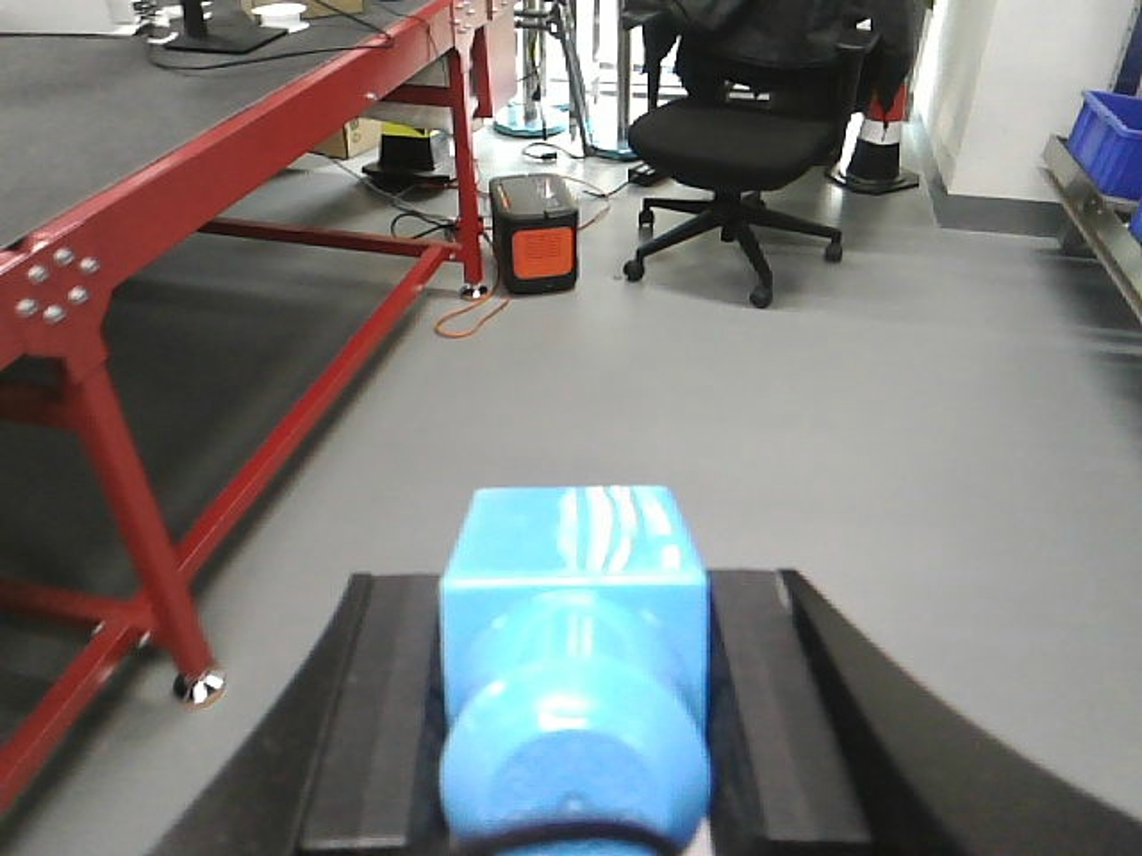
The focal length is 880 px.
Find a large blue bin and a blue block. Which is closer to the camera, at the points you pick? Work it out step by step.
Large blue bin: pixel (1103, 143), depth ≈ 210.9 cm
Blue block: pixel (573, 587), depth ≈ 9.4 cm
Comparison: 9.4 < 210.9
Answer: blue block
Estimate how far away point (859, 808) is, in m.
0.07
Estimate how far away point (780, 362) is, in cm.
212.0
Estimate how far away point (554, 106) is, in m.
3.52
